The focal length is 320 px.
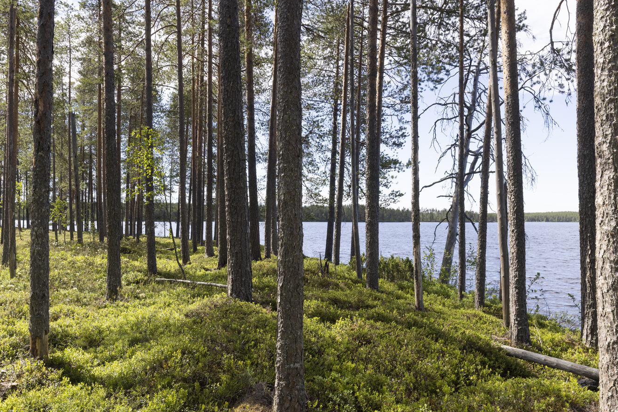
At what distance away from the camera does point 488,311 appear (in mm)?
10873

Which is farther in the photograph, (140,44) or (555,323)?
(140,44)

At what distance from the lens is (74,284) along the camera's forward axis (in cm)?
1048

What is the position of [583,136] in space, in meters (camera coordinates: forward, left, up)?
(7.69, -6.42, 1.61)

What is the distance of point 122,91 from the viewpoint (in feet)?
69.2

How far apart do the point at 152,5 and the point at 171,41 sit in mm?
1611

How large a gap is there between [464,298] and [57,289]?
566 inches

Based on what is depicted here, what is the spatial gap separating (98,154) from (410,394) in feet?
81.3

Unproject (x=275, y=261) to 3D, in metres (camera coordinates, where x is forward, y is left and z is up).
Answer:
(13.06, 1.42, -2.36)

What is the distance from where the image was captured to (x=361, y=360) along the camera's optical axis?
230 inches

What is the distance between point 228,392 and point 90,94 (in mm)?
24502

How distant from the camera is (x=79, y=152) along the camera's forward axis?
30.0 m

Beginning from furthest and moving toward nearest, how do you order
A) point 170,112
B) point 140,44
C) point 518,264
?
point 170,112
point 140,44
point 518,264

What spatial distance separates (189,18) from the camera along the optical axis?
15.0 m

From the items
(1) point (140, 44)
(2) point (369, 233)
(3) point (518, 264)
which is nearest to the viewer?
(3) point (518, 264)

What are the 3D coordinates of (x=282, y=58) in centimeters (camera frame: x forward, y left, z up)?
(452, 39, 204)

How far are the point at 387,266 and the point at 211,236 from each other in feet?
29.7

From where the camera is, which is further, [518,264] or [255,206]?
[255,206]

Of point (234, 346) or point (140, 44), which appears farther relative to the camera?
point (140, 44)

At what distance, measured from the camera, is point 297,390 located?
4.30 metres

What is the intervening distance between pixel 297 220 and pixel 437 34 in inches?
517

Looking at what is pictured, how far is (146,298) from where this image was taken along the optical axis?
896cm

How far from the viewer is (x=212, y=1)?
48.4ft
